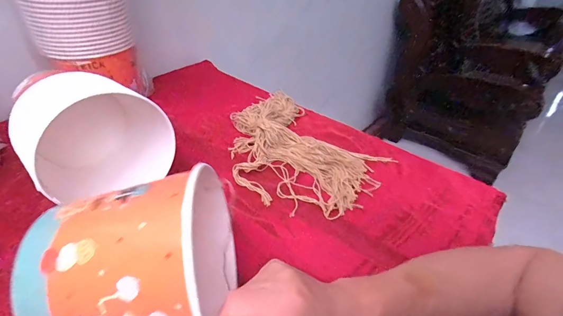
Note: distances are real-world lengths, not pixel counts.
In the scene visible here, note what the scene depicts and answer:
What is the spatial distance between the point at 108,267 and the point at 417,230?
373 mm

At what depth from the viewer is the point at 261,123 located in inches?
21.57

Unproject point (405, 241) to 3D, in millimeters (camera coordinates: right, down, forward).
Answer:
(167, 113, 412)

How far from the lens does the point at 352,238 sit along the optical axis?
0.41m

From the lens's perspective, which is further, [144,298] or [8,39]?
[8,39]

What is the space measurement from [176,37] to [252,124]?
2.015ft

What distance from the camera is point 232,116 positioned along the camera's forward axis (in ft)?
1.99

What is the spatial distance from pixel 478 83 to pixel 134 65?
1.67m

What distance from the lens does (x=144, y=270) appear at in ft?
0.70

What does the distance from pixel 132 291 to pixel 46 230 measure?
9.7 cm

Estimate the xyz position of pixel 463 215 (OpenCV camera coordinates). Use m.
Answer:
(0.261, 0.083, 0.440)

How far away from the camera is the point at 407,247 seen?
40.5 cm

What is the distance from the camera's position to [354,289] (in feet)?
0.92

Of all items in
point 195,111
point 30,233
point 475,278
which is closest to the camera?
point 30,233

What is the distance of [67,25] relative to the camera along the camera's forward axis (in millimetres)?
549

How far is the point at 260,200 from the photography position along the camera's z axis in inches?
17.94

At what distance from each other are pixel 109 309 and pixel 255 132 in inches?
15.08

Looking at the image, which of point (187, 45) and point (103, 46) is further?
point (187, 45)

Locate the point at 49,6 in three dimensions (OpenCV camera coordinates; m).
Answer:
(-0.403, -0.263, 0.531)

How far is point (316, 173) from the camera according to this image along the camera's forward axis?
0.50 meters

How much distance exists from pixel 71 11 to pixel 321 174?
0.53 metres

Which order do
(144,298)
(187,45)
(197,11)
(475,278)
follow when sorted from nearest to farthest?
(144,298), (475,278), (197,11), (187,45)
